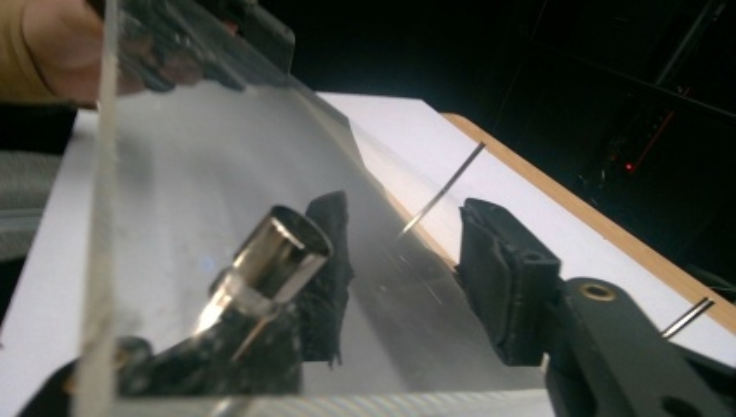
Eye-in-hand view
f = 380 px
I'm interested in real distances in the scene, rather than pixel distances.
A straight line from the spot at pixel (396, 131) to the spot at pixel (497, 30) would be 952 millimetres long.
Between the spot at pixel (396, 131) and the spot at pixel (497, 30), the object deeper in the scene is the spot at pixel (497, 30).
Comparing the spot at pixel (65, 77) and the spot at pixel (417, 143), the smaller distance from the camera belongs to the spot at pixel (65, 77).
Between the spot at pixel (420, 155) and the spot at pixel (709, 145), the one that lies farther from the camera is the spot at pixel (709, 145).
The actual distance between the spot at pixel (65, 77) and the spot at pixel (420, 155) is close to 358 millimetres.
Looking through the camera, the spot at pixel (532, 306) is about 74 millimetres away.
